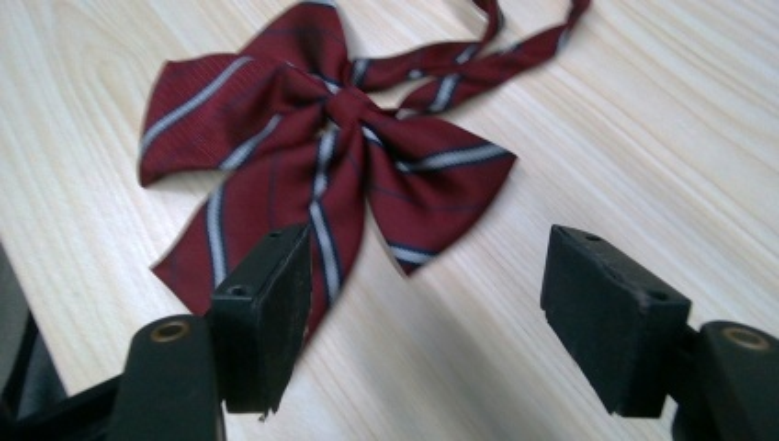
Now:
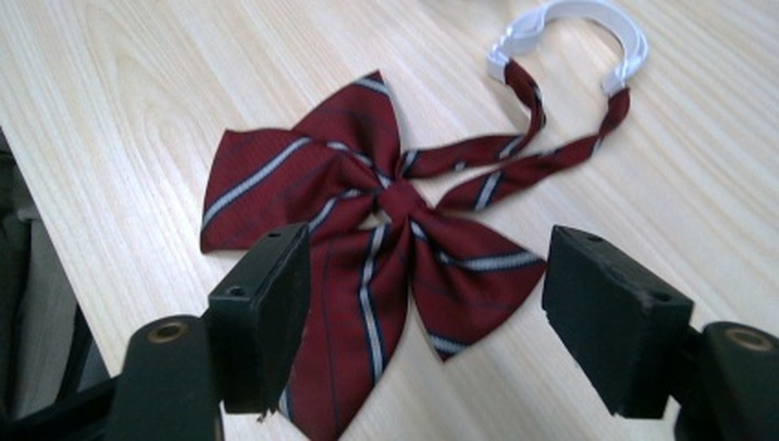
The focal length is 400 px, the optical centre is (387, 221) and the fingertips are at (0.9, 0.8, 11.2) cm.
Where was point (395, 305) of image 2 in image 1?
[351, 218]
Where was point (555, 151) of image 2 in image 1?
[517, 47]
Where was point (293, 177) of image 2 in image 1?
[235, 93]
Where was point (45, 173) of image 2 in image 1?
out of view
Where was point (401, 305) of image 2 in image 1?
[357, 217]
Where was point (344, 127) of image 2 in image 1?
[289, 44]
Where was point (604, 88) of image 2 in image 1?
out of view
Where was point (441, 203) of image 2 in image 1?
[397, 109]
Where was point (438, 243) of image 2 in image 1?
[395, 148]
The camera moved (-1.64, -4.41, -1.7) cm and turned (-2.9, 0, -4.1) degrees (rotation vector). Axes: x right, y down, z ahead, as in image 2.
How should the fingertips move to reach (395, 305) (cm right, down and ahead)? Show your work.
Match in image 1: (351, 218)
Lens distortion: small
Without the rotation = (351, 218) rotated by (2.9, 0, 4.1) degrees = (352, 195)
Parallax in y = 195 − 305 = -110 px
Pixels from centre = 195 − 221 = -26 px
Depth = (focal length × move down − pixels from centre × move ahead) ÷ parallax = (400 × (-4.41) − (-26) × (-1.7)) ÷ (-110) = (-1764 − 44.2) ÷ (-110) = -1808.2 ÷ (-110) = 16.4 cm
Right of the camera = (x − centre x) × depth ÷ focal length = (395 − 387) × 16.4 ÷ 400 = 0.3 cm
Down from the camera = (y − centre y) × depth ÷ focal length = (305 − 221) × 16.4 ÷ 400 = 3.4 cm
Offset = (right, down, depth) − fingertips = (0.3, 3.4, 16.4) − (0.9, 0.8, 11.2) = (-0.6, 2.6, 5.2) cm
Between the fingers? no
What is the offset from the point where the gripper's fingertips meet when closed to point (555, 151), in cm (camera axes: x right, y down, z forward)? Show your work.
Match in image 1: (517, 47)
Lens distortion: small
Without the rotation = (517, 47) rotated by (2.9, 0, 4.1) degrees = (533, 32)
Parallax in y = 32 − 151 = -119 px
Pixels from centre = 32 − 221 = -189 px
Depth = (focal length × move down − pixels from centre × move ahead) ÷ parallax = (400 × (-4.41) − (-189) × (-1.7)) ÷ (-119) = (-1764 − 321.3) ÷ (-119) = -2085.3 ÷ (-119) = 17.5 cm
Right of the camera = (x − centre x) × depth ÷ focal length = (555 − 387) × 17.5 ÷ 400 = 7.3 cm
Down from the camera = (y − centre y) × depth ÷ focal length = (151 − 221) × 17.5 ÷ 400 = -3.1 cm
Offset = (right, down, depth) − fingertips = (7.3, -3.1, 17.5) − (0.9, 0.8, 11.2) = (6.4, -3.9, 6.3) cm
Between the fingers? no
